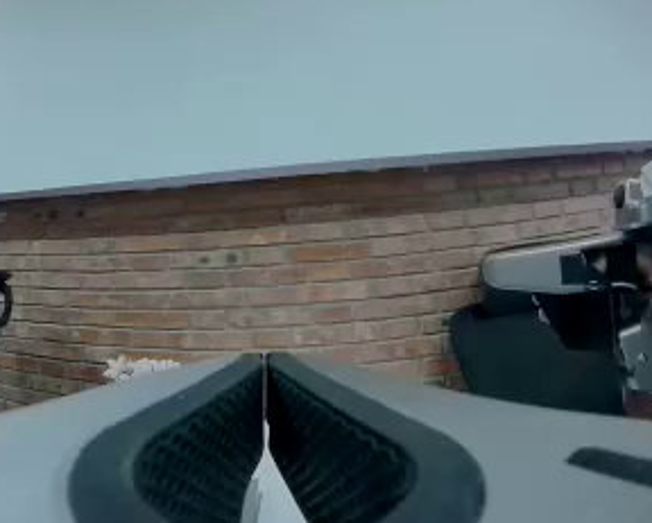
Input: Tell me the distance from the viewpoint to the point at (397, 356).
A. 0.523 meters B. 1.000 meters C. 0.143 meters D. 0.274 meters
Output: B
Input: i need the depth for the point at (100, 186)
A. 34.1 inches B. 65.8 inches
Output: A
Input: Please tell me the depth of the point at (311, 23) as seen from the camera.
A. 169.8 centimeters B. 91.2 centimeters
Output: B
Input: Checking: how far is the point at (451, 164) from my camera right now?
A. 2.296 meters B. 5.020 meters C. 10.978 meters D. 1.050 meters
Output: D
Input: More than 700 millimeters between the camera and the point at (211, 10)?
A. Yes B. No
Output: A
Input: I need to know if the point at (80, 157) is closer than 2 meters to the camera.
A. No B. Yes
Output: B
